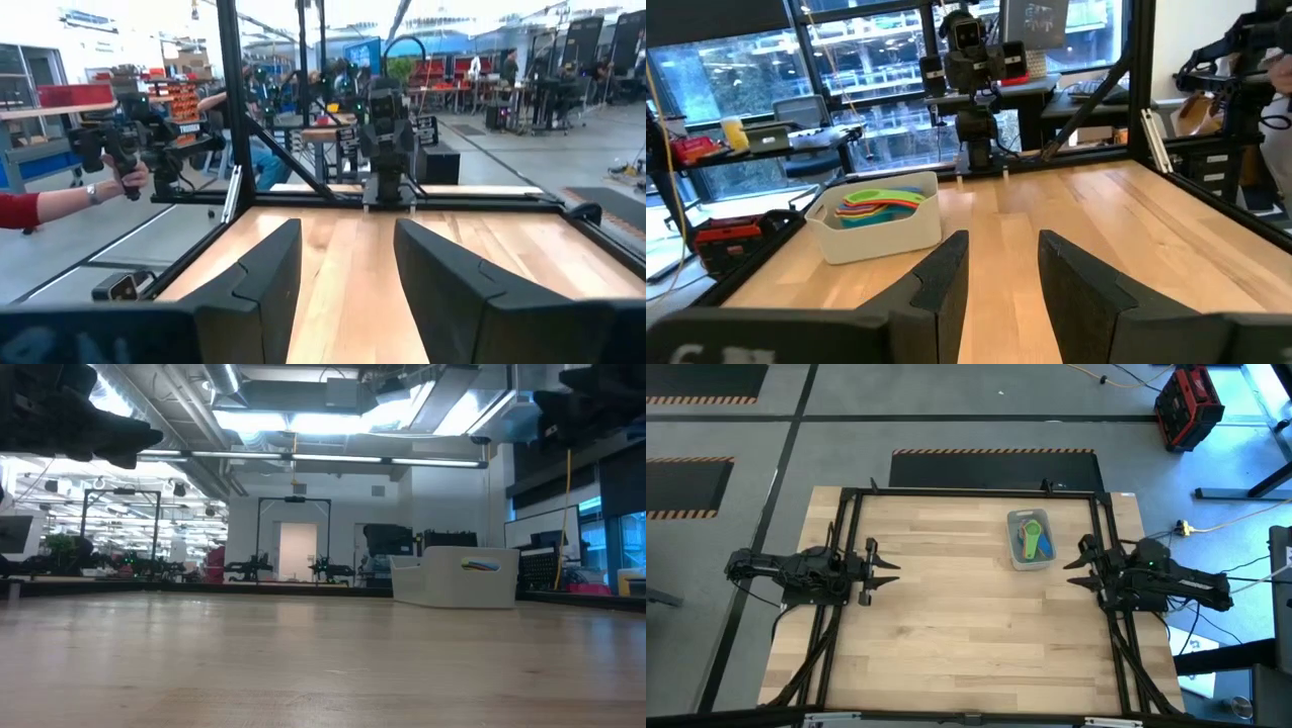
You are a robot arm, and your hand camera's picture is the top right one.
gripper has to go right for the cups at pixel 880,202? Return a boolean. false
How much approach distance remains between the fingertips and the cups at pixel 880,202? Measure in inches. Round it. about 15 in
